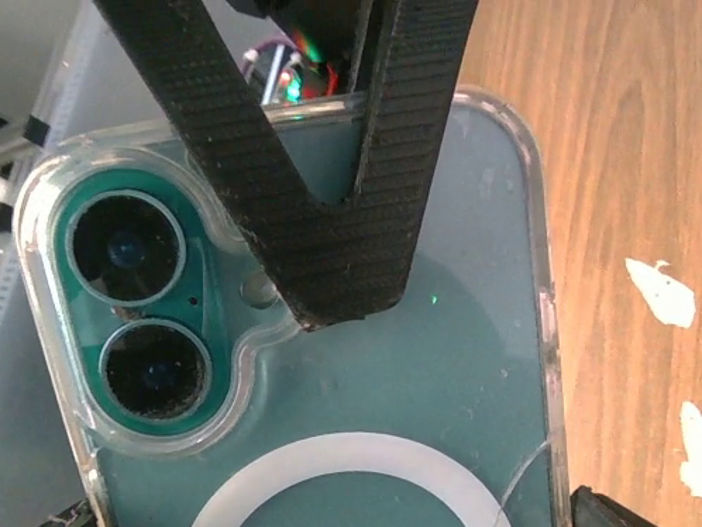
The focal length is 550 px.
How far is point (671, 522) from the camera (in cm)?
19.9
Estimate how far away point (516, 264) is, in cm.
8.0
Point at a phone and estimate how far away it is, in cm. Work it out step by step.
Position in the image: (296, 486)
Opposite edges: (67, 427), (558, 378)
Size in the image = sqrt((558 - 67)^2 + (427 - 378)^2) = 493 px
Real size: about 7.4 cm
Depth = focal length * real size / size in the image = 550 * 7.4 / 493 = 8.3 cm
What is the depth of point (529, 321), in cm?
8.2
